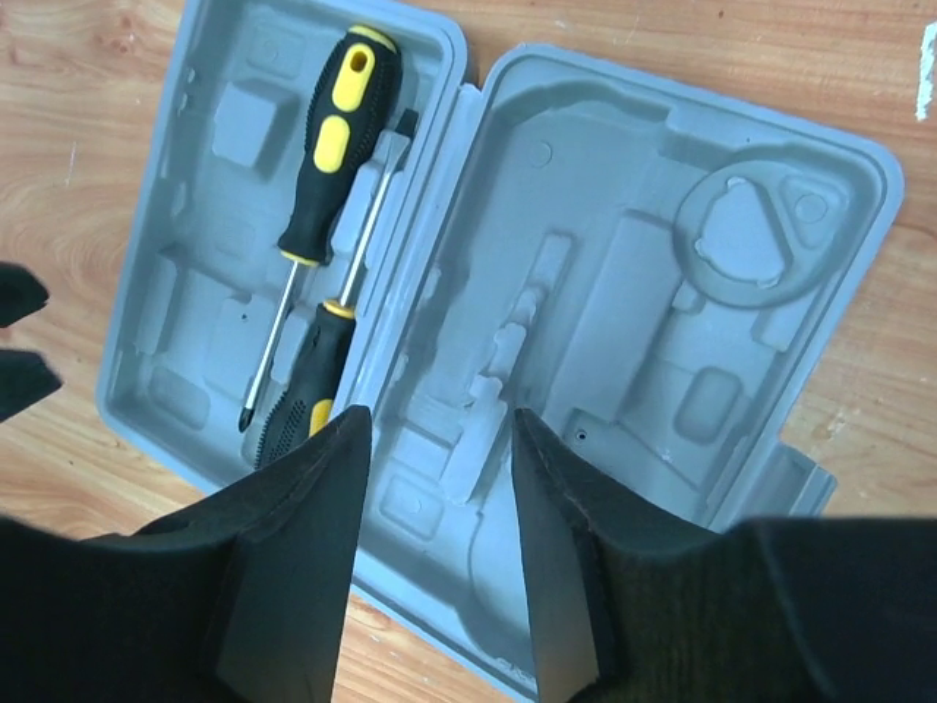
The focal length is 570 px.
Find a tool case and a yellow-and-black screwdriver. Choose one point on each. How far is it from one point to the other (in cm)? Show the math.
Tool case: pixel (622, 252), depth: about 17.6 cm
Yellow-and-black screwdriver: pixel (359, 81), depth: about 19.0 cm
Offset across the image: about 10.4 cm
Depth offset = 19.0 - 17.6 = 1.4 cm
Straight-line distance = sqrt(offset across the image^2 + depth offset^2) = sqrt(10.4^2 + 1.4^2) = 10.5 cm
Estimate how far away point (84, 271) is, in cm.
28.3
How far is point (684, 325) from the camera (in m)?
0.18
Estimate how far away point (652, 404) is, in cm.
18.2
